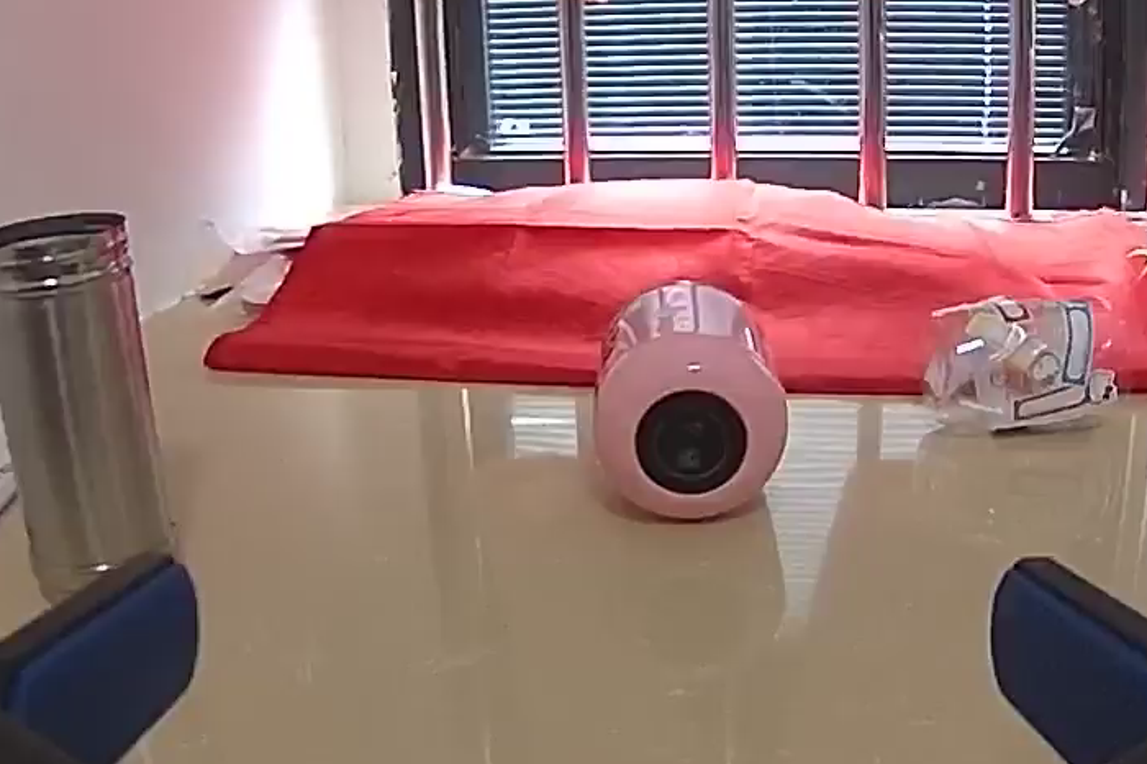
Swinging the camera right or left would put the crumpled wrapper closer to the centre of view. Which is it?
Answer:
right
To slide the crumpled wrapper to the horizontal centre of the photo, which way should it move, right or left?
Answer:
left
